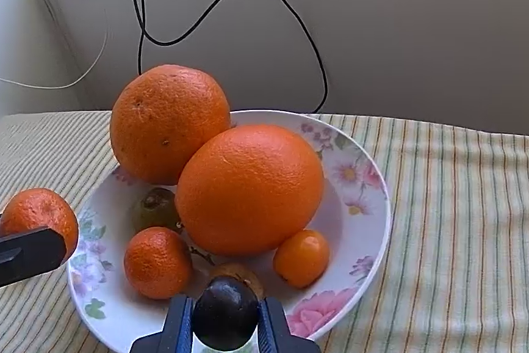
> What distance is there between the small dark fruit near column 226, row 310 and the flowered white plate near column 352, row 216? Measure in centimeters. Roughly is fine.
10 cm
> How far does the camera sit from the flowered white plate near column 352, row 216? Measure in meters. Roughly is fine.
0.18 m
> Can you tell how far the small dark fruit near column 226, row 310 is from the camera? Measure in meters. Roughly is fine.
0.10 m
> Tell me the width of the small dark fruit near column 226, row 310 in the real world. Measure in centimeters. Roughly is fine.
2 cm
